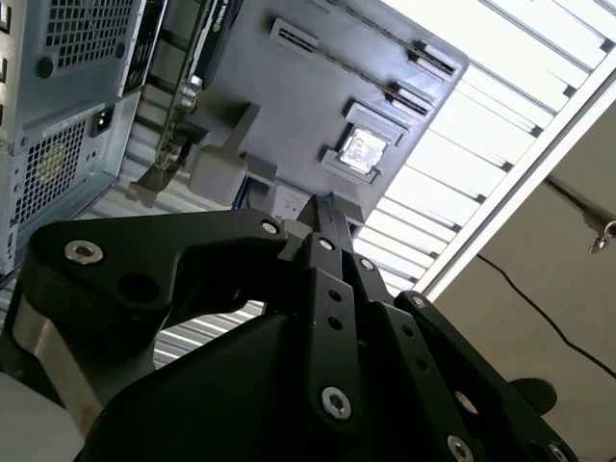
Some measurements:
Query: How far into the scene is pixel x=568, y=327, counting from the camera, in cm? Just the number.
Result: 159.5
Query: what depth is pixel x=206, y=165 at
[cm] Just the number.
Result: 22.0
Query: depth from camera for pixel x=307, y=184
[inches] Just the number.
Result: 14.7
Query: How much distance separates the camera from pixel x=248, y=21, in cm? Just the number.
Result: 30.0
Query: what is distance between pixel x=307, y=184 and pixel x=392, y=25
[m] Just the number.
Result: 0.154
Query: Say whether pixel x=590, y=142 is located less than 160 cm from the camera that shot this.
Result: Yes
